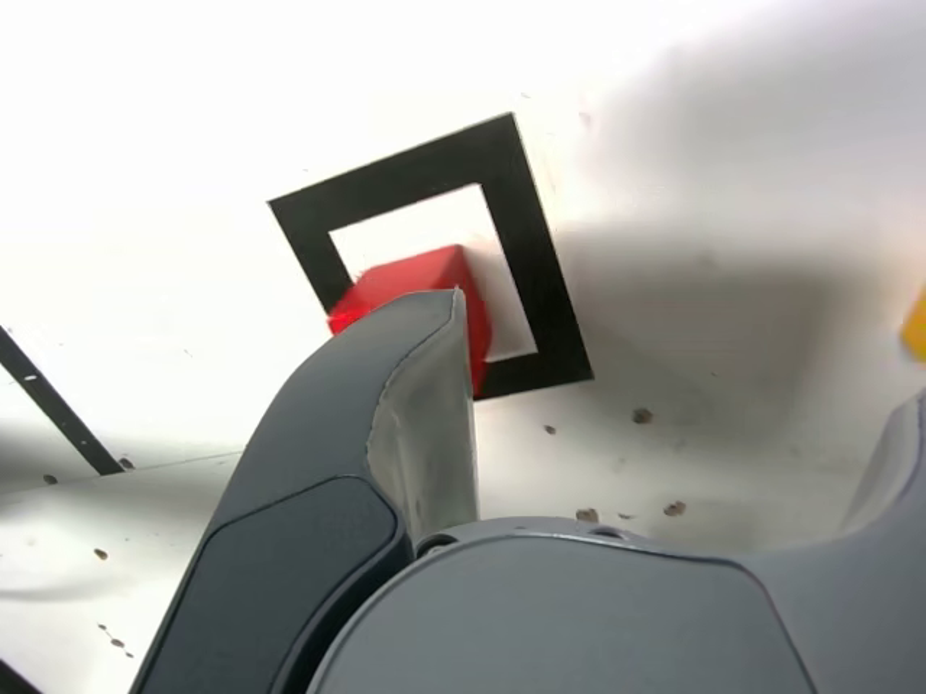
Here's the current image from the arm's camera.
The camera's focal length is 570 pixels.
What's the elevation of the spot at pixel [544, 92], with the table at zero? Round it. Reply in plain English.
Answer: The spot at pixel [544, 92] is 0 inches above the table.
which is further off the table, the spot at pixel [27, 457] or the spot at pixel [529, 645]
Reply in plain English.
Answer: The one that's higher is the spot at pixel [529, 645].
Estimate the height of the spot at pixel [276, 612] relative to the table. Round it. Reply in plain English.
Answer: Relative to the table, the height of the spot at pixel [276, 612] is 6 inches.
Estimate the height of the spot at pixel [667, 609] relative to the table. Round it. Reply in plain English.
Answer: Relative to the table, the height of the spot at pixel [667, 609] is 6 inches.
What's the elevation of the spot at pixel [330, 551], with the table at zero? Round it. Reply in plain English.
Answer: Relative to the table, the height of the spot at pixel [330, 551] is 6 inches.
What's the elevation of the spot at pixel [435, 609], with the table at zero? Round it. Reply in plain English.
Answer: Relative to the table, the height of the spot at pixel [435, 609] is 6 inches.
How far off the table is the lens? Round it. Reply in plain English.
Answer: The lens's height over the table is 8 inches.
